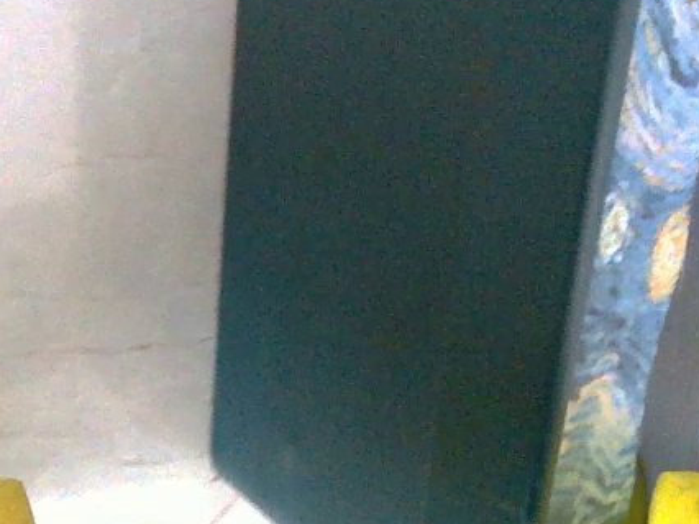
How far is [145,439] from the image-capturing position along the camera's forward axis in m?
0.121

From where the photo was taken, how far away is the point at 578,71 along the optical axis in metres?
0.066

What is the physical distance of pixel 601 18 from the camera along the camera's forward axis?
0.064 m

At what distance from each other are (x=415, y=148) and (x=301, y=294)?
0.033m

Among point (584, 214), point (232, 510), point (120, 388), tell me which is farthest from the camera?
point (232, 510)

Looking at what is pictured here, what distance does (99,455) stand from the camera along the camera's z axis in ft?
0.380

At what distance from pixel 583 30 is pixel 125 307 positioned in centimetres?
8.6

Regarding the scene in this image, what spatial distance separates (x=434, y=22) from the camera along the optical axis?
81 mm

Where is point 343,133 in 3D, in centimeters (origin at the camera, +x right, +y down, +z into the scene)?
(-0.1, -1.9, 9.5)

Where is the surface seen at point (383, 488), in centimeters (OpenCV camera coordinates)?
(0.5, 3.2, 9.2)

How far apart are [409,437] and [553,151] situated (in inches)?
1.66

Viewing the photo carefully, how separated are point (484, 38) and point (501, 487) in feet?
0.171

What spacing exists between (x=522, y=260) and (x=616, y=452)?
0.031 metres

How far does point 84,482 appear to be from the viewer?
0.115 m

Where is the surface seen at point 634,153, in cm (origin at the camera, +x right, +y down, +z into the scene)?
(3.0, -1.2, 6.9)

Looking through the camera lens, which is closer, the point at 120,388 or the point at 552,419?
the point at 552,419

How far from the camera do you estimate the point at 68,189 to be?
0.103 meters

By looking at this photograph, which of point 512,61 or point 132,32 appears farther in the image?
point 132,32

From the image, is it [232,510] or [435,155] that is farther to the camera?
[232,510]

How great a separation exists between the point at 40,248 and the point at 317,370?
4.9 cm

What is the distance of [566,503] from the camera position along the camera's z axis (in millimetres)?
77

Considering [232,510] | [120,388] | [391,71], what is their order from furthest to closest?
[232,510], [120,388], [391,71]

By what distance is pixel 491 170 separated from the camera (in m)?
0.075
